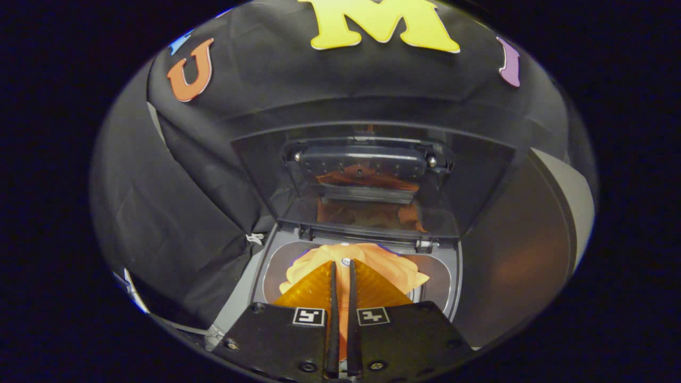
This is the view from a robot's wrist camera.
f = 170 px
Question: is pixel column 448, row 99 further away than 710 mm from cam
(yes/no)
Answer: no

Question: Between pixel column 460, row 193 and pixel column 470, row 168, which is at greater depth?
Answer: Seen from the camera, of pixel column 460, row 193 and pixel column 470, row 168 the further one is pixel column 460, row 193.

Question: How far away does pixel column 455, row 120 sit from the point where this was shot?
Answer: Seen from the camera, pixel column 455, row 120 lies at a depth of 392 mm.

